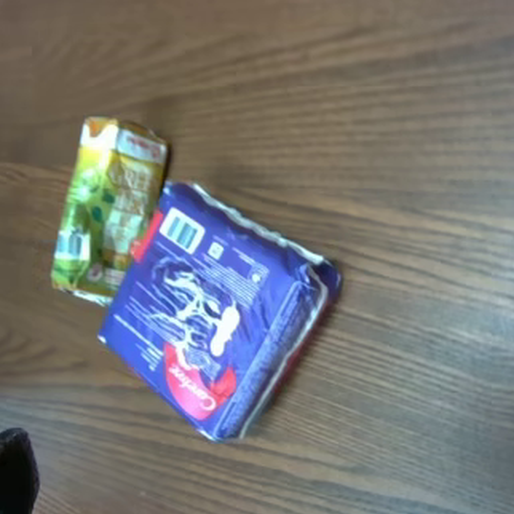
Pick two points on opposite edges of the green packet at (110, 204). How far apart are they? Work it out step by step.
Actual size ≈ 13.6 cm
Edges: (89, 300), (129, 124)
Size in the image = √((129 − 89)² + (300 − 124)²) = 180 px
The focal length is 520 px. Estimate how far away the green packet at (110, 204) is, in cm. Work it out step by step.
Depth = focal length × actual size ÷ size in the image = 520 × 13.6 ÷ 180 = 39.3 cm
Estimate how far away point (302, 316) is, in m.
0.307
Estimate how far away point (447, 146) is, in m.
0.318
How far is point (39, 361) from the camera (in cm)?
47.3
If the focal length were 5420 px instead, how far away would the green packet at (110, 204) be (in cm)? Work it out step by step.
Depth = focal length × actual size ÷ size in the image = 5420 × 13.6 ÷ 180 = 409.5 cm
